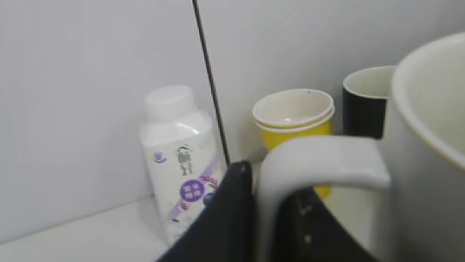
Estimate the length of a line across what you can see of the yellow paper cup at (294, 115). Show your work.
Actual size ≈ 6.6 cm
Edge pixels: (257, 125), (333, 105)
Size in the image = sqrt((333 - 257)^2 + (125 - 105)^2) = 79 px
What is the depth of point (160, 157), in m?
0.328
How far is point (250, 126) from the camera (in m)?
0.451
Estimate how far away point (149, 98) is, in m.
0.341
